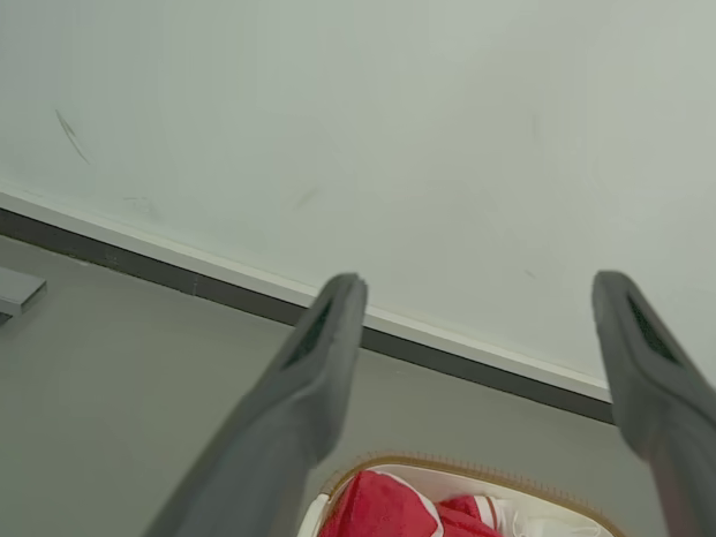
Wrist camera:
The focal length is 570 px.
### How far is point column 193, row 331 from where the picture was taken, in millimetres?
I'd say 738 millimetres.

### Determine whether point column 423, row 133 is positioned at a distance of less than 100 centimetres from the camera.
Yes.

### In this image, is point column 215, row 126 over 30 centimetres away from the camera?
Yes.

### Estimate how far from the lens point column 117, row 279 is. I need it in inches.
Somewhere near 30.5 inches.

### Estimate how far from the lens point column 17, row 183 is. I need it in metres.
It's roughly 0.740 metres from the lens.

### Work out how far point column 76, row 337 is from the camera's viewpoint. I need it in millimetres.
The depth is 695 millimetres.

